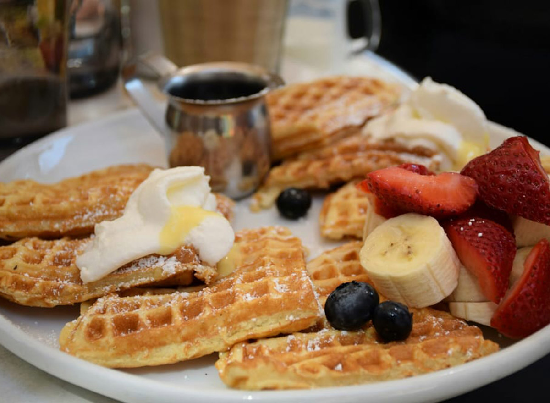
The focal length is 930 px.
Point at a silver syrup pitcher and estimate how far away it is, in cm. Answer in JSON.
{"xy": [211, 118], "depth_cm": 39.4}
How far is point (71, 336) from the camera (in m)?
0.30
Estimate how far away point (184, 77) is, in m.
0.41
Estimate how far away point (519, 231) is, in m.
0.32
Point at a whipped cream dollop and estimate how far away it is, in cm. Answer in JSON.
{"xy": [160, 223], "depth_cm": 32.8}
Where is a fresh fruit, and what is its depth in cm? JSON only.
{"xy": [422, 191], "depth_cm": 32.1}
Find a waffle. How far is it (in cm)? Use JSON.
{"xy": [349, 347], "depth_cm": 29.6}
